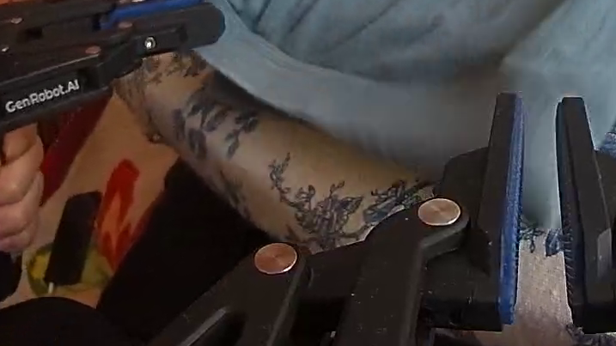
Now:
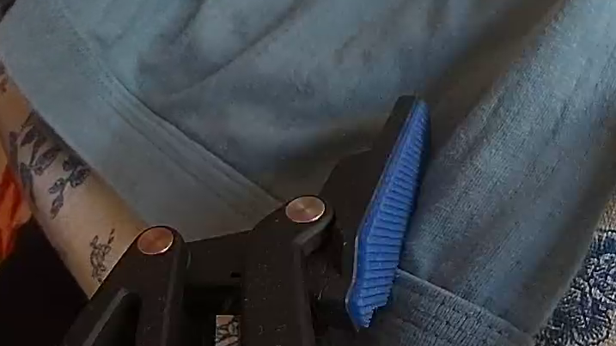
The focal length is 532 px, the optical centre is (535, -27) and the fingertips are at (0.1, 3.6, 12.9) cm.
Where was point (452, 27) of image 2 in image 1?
out of view
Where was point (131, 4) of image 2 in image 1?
[288, 2]
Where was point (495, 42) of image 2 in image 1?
out of view
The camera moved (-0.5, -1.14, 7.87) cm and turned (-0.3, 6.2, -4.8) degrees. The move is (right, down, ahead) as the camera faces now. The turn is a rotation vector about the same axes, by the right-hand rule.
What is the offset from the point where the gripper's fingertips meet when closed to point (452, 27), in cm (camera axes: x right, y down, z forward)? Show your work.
Same point in image 1: out of view, so can't triangulate
Depth by eye: about 14.3 cm
Right of the camera = (x - centre x) * depth / focal length = (452 - 535) * 14.3 / 532 = -2.2 cm
Down from the camera = (y - centre y) * depth / focal length = (27 - (-27)) * 14.3 / 532 = 1.5 cm
Offset = (right, down, depth) - fingertips = (-2.2, 1.5, 14.3) - (0.1, 3.6, 12.9) = (-2.3, -2.1, 1.4) cm
Between the fingers? no
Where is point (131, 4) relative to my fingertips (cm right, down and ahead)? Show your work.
Same point in image 1: (288, 2)
Lens distortion: too large to triangulate
Depth by eye: about 15.0 cm
Right of the camera: about -14.5 cm
Down from the camera: about 1.1 cm
Offset = (right, down, depth) - fingertips = (-14.5, 1.1, 15.0) - (0.1, 3.6, 12.9) = (-14.6, -2.5, 2.1) cm
Between the fingers? no
